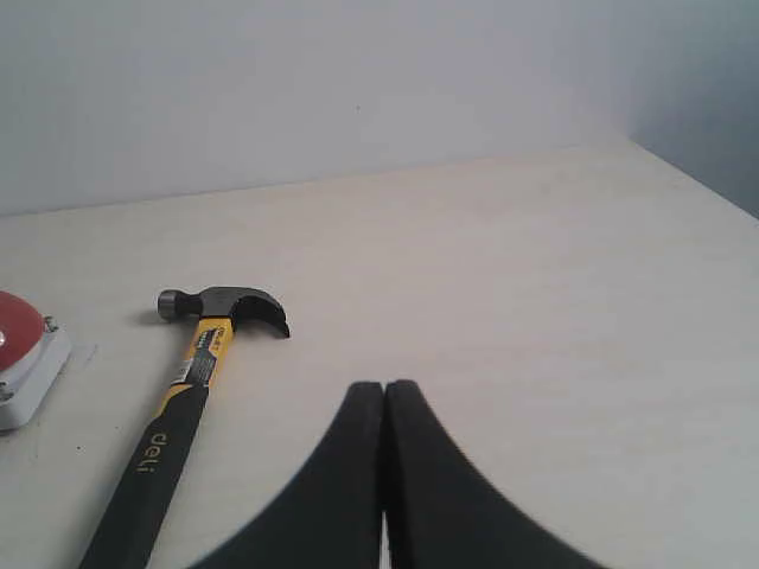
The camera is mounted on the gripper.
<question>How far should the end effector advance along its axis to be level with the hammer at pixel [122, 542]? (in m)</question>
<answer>0.110 meters</answer>
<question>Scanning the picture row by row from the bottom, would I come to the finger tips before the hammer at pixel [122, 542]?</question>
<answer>no</answer>
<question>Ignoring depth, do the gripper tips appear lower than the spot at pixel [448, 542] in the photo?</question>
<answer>no</answer>
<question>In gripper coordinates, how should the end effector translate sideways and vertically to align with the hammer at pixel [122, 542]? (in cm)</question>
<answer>11.7 centimeters left, 14.1 centimeters down</answer>
